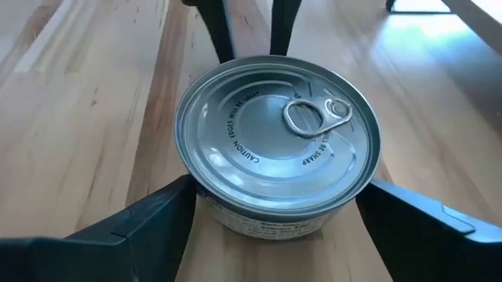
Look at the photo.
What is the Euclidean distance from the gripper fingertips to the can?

Around 2.2 centimeters

